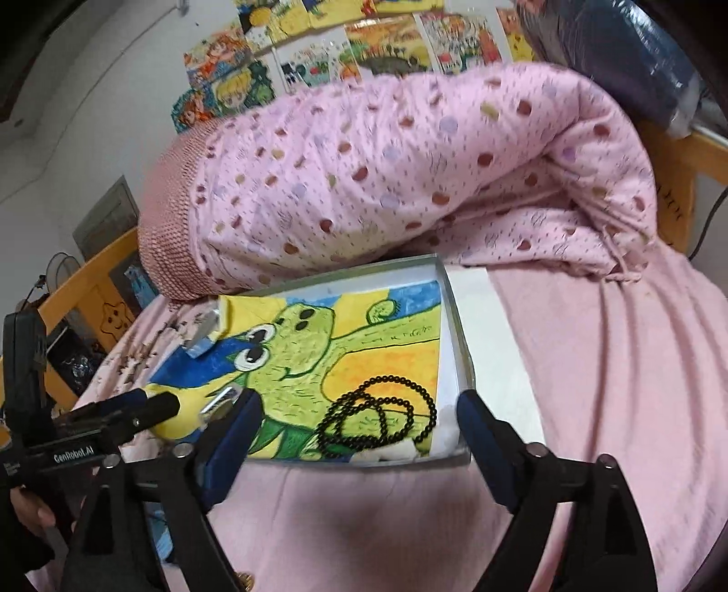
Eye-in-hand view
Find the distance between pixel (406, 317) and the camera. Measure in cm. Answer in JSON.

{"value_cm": 30.7}

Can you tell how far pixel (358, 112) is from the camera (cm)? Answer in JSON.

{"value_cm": 29.1}

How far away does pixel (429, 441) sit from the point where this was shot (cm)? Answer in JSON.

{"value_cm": 19.2}

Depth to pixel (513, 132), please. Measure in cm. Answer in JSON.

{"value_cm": 20.2}

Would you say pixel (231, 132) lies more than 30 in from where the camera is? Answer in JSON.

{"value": false}

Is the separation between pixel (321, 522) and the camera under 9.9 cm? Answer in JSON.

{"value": false}

